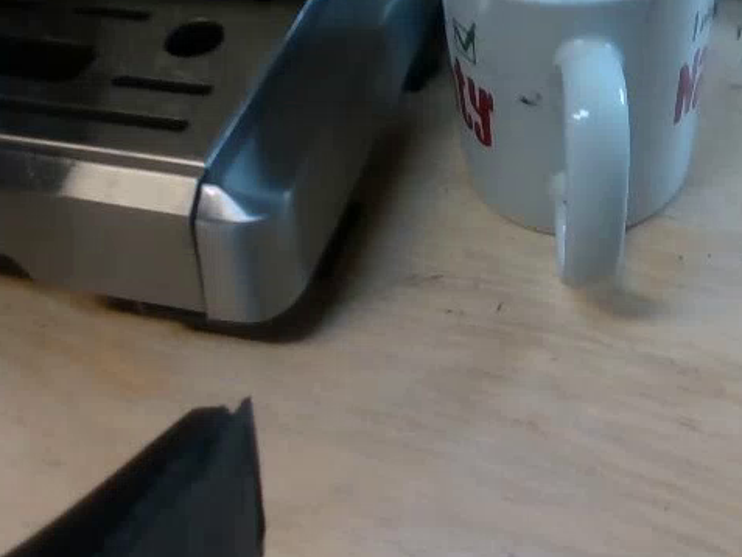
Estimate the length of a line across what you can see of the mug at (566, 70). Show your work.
True size ~ 7.5 cm
Endpoints: (451, 70), (702, 70)
Size in pixels = 702 - 451 = 251 px
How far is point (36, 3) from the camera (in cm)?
32.4
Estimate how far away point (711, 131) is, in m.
0.342
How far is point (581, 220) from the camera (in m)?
0.248
